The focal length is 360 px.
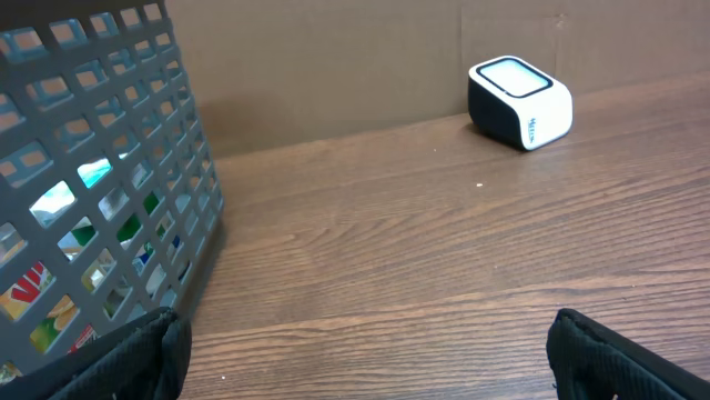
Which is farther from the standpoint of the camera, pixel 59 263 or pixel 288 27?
pixel 288 27

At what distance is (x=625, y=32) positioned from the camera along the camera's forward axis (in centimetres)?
53.8

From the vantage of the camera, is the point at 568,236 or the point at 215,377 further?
the point at 568,236

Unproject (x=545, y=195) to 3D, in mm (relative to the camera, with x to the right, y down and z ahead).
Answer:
(200, -6, 380)

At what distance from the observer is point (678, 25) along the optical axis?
534 mm

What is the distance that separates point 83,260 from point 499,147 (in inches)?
18.01

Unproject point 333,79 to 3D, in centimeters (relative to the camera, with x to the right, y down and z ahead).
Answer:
(-3.8, -19.5, 57.7)

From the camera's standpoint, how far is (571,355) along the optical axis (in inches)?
3.23

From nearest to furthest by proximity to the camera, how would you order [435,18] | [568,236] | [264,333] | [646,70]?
1. [264,333]
2. [568,236]
3. [435,18]
4. [646,70]

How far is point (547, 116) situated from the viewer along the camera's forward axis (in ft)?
1.466

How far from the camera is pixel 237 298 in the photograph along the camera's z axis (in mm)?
337

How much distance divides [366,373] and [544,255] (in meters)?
0.183

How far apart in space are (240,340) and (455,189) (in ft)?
0.910

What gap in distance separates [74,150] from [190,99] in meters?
0.161

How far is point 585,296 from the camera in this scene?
0.888 feet

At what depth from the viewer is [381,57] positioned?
22.00 inches

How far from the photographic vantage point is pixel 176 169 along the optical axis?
1.016 ft
